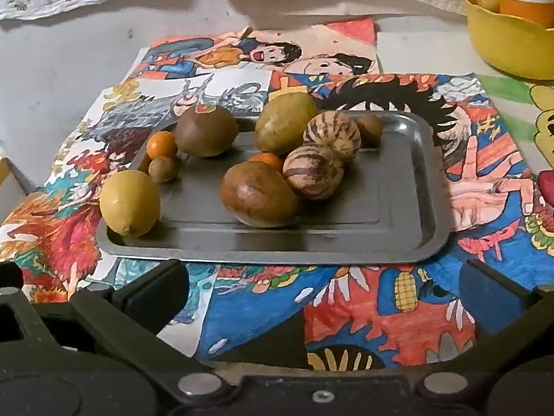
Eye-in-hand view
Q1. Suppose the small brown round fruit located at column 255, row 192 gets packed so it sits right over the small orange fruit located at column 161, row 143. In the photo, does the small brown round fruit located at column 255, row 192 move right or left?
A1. left

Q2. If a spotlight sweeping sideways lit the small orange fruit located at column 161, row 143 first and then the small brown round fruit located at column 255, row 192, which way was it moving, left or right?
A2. right

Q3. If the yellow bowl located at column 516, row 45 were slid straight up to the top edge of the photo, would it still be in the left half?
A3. no

